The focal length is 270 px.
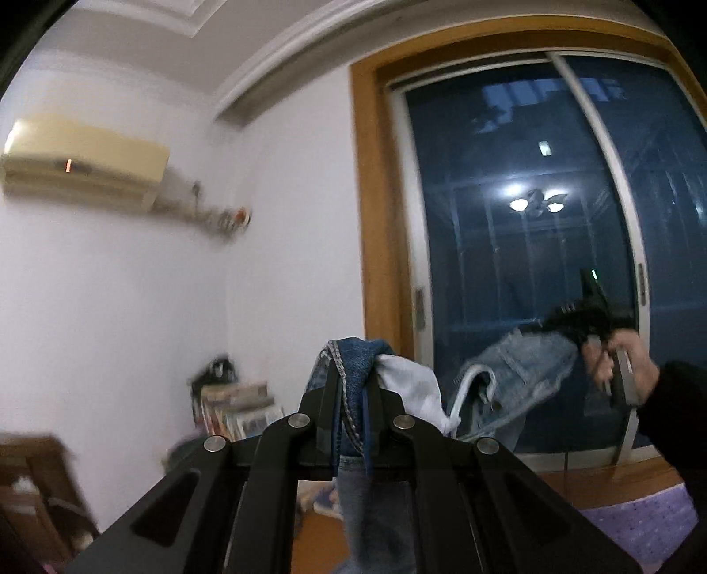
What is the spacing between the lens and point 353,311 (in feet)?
2.488

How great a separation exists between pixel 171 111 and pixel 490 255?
1490 mm

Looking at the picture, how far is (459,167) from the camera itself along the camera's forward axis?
70.7 centimetres

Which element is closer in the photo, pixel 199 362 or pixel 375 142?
pixel 375 142

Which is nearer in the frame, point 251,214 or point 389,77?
point 389,77

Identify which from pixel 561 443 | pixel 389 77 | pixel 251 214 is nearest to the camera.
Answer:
pixel 561 443

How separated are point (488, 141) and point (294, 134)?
0.740 m

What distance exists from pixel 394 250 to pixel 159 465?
1.221 m

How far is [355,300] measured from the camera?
759 mm

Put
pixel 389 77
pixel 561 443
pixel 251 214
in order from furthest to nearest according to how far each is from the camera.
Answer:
pixel 251 214 > pixel 389 77 > pixel 561 443

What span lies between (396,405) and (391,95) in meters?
1.073

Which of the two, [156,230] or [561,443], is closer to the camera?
[561,443]

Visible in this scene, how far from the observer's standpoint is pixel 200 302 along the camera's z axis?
105.5cm

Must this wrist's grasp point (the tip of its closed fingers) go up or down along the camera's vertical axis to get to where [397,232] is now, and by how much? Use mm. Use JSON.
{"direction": "up", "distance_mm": 215}

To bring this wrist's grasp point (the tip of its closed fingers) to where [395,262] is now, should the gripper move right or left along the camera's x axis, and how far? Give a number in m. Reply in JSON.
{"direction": "right", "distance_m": 0.117}

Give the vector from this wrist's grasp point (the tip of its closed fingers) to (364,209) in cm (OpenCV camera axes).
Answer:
(3.5, -27.9, 60.2)

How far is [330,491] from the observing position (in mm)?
693

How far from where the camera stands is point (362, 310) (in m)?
0.742

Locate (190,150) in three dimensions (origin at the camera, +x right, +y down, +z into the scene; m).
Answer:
(-0.765, -0.692, 0.987)

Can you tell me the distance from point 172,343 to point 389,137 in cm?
112.2

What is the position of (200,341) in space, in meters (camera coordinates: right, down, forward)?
(-0.652, 0.194, 1.031)

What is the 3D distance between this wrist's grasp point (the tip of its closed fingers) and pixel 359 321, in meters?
0.617

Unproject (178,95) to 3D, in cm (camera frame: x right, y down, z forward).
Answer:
(-87.2, -101.5, 86.9)

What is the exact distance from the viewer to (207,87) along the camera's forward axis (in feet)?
3.070

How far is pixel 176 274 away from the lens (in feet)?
3.190

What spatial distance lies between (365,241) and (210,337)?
31.51 inches

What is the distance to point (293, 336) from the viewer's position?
0.872 m
